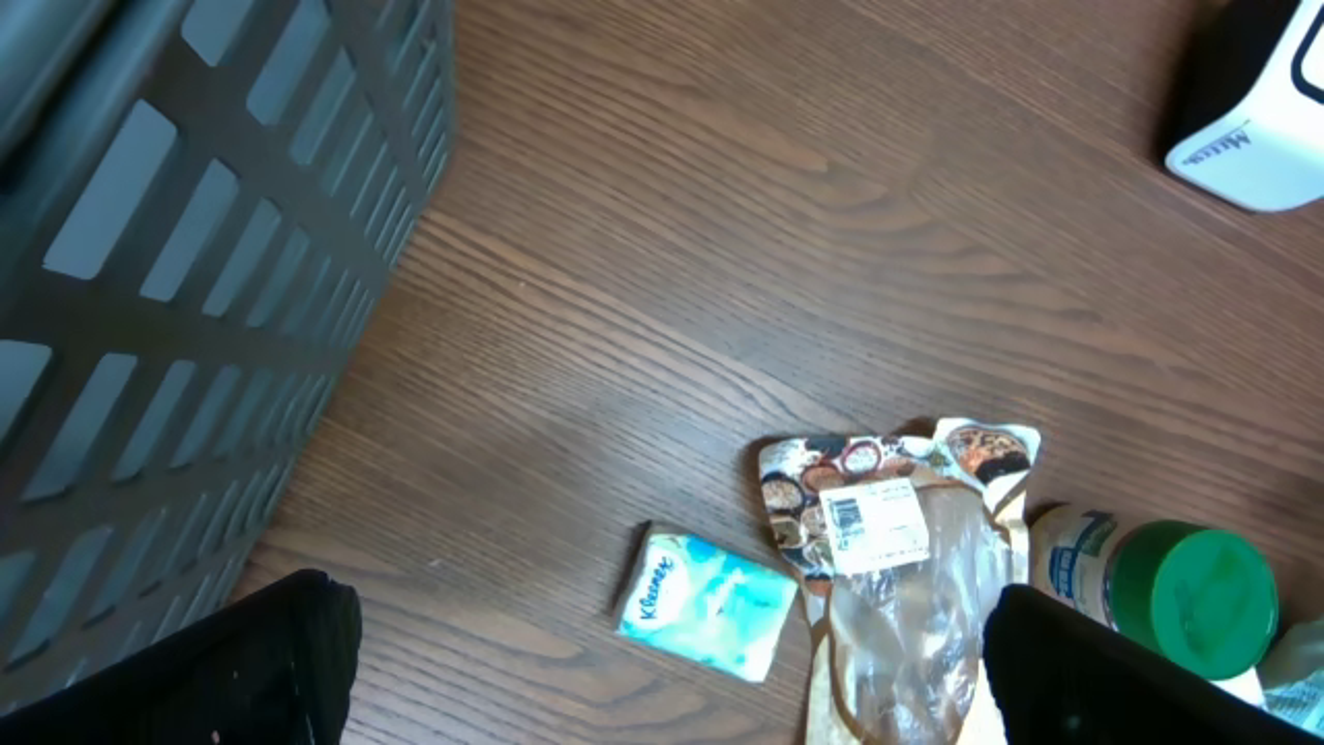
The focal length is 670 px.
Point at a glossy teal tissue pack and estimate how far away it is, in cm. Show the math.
Location: (706, 601)
Edge pixels: (632, 576), (778, 629)
Span in pixels = sqrt((778 - 632)^2 + (629 - 576)^2) = 155 px
True span: about 7.4 cm
Depth = focal length * true span / span in pixels = 670 * 7.4 / 155 = 32.0 cm
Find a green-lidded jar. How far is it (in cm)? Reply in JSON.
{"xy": [1169, 580], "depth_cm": 28.9}
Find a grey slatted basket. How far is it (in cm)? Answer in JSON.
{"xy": [228, 152], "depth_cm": 12.8}
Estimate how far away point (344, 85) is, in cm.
16.6
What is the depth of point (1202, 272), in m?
0.404
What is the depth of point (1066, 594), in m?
0.330
